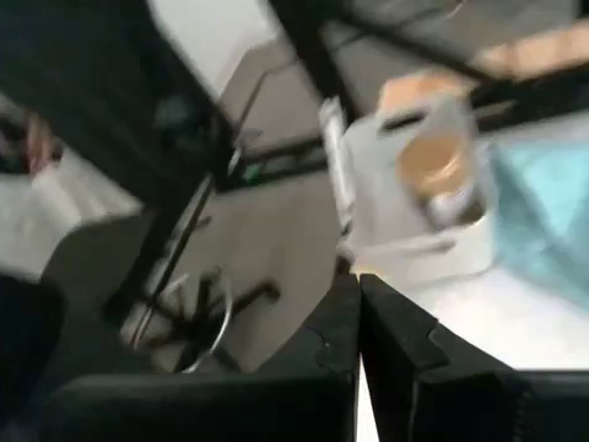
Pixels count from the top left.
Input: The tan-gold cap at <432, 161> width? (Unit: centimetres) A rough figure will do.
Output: 6cm
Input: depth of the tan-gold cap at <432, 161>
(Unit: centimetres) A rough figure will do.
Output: 32cm
